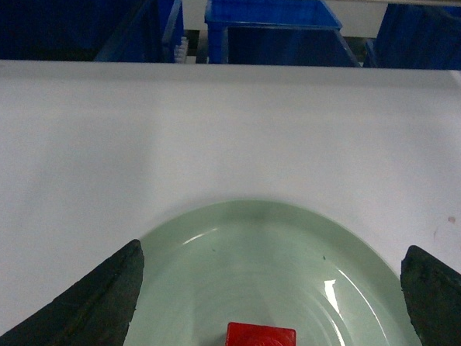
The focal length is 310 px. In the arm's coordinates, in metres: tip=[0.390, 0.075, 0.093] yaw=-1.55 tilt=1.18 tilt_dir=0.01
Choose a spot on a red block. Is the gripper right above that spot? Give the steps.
Red block: pixel (260, 344)
Where the gripper would land: (256, 318)
Offset right in the picture ≈ -0.002 m
Offset up in the picture ≈ -0.021 m
Picture right, in the arm's axes = (cos(yaw), sin(yaw)) = (cos(-1.55), sin(-1.55)) = (0.021, -1.000)
Picture up, in the arm's axes = (-sin(yaw), cos(yaw)) = (1.000, 0.021)
Move = offset right · picture right + offset up · picture up = -0.002 · (0.021, -1.000) + (-0.021) · (1.000, 0.021) = (-0.021, 0.002) m
New position = tip + move = (0.390, 0.075) + (-0.021, 0.002) = (0.369, 0.077) m
Distance to move = √((-0.021)² + 0.002²) = 0.021 m
Lined up (within 0.02 m)? 0.021 ≥ 0.02, so no
